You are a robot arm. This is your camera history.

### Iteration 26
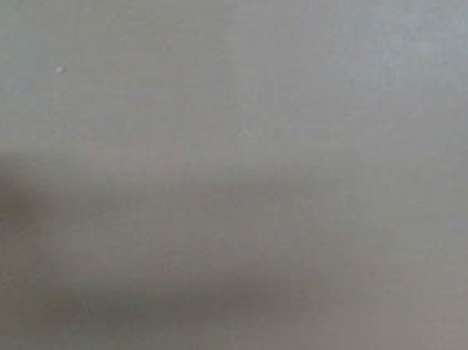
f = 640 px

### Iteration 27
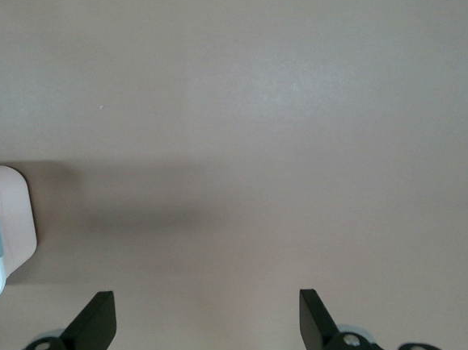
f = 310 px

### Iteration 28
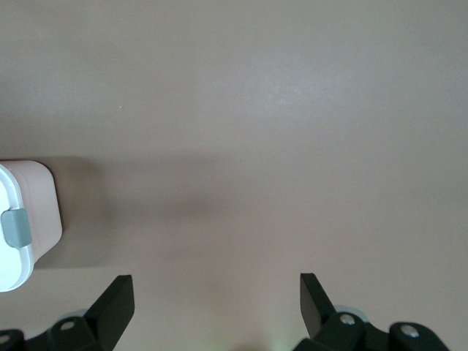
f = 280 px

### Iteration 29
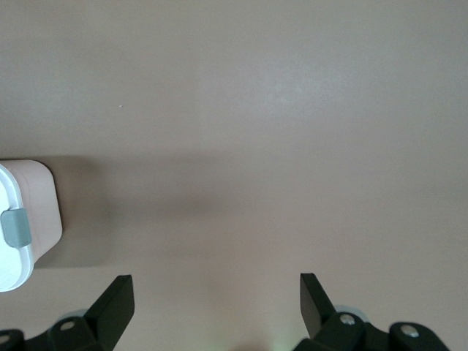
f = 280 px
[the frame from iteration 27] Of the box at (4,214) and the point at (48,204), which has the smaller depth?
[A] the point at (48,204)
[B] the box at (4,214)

B

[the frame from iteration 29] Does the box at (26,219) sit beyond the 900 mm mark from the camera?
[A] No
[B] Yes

A

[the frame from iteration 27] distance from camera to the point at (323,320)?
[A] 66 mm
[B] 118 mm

B

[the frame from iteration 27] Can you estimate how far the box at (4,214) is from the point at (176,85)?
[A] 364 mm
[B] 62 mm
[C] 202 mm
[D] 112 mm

A

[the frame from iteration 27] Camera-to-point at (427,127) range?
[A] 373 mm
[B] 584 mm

B

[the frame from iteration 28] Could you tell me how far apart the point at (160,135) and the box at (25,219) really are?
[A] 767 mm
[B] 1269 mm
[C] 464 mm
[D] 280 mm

D

